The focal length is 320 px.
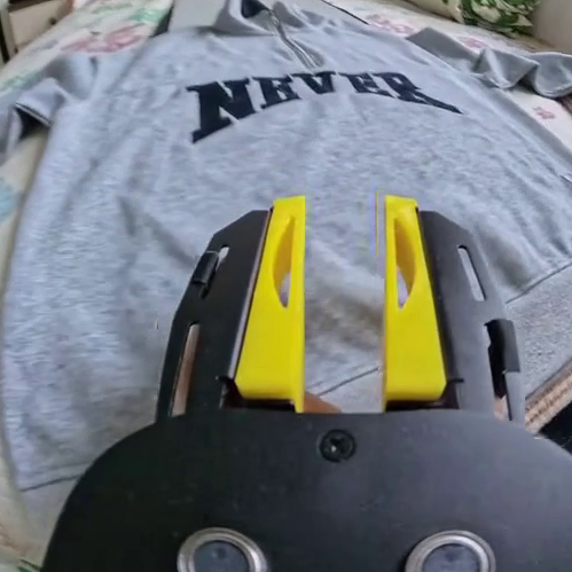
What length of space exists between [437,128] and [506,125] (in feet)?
0.460

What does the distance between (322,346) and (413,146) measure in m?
0.254

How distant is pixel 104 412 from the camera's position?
17.7 centimetres

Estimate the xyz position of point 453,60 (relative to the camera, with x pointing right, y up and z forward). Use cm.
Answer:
(34.7, 46.1, 49.5)

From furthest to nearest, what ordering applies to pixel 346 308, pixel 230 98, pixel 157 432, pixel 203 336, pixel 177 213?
pixel 230 98
pixel 177 213
pixel 346 308
pixel 203 336
pixel 157 432

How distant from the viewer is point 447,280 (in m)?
0.082

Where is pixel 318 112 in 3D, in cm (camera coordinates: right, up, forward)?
(3.4, 20.2, 34.1)

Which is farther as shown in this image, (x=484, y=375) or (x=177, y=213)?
(x=177, y=213)

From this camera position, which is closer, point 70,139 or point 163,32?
point 70,139

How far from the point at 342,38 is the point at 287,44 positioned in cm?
12.4

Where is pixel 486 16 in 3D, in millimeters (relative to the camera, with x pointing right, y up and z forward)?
(854, 1127, 861)

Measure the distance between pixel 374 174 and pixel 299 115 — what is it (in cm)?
12.7

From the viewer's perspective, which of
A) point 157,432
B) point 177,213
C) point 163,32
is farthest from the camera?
point 163,32

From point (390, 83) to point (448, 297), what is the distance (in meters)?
0.453

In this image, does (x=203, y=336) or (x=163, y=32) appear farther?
(x=163, y=32)

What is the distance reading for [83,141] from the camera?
322 millimetres

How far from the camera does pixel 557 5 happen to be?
730 mm

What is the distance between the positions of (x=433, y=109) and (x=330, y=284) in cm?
32.4

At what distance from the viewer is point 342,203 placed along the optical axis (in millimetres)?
268

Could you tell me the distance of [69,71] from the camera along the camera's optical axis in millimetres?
386

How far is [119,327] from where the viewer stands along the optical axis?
210 millimetres

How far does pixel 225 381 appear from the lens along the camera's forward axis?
74mm

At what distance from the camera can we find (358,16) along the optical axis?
0.691 meters
